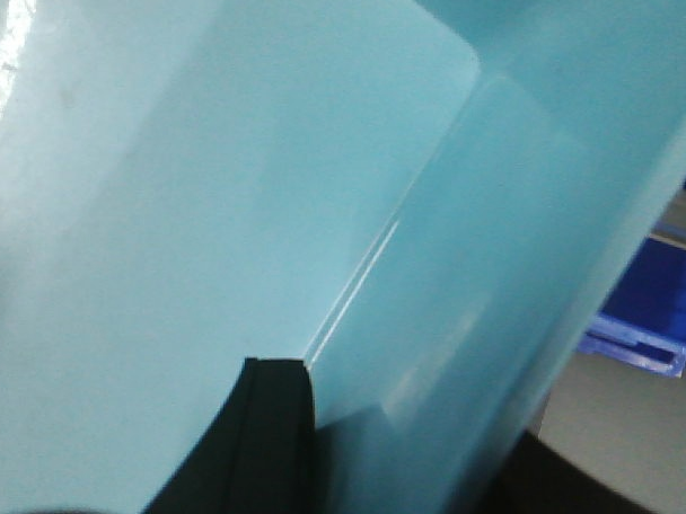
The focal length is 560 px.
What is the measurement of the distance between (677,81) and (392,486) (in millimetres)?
68

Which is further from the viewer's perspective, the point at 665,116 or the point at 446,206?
the point at 446,206

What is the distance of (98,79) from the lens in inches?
5.68

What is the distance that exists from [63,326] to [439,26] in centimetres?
13.1

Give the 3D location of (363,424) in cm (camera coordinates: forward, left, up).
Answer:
(9.9, -0.4, -3.0)

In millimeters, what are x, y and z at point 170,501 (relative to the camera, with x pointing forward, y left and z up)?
(66, 20, -29)

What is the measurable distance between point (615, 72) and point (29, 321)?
15.0 cm

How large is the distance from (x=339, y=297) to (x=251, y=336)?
0.028 meters

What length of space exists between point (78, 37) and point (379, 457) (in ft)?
0.410

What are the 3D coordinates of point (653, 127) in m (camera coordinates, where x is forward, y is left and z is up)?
(0.074, -0.041, 0.017)

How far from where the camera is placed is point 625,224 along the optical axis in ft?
0.228

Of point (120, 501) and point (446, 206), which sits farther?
point (120, 501)

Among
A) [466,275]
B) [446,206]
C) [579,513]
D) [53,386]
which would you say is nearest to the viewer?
[579,513]

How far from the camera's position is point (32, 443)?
157 mm

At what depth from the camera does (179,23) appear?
145mm

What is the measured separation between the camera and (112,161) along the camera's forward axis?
148mm

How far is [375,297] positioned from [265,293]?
0.118 ft

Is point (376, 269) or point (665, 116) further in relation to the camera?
point (376, 269)

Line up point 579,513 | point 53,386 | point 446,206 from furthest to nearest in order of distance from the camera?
point 53,386, point 446,206, point 579,513

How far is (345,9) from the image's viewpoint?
0.491 feet

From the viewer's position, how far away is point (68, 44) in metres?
0.140

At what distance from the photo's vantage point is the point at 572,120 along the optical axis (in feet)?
0.310

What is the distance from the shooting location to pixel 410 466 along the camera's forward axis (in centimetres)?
7.9
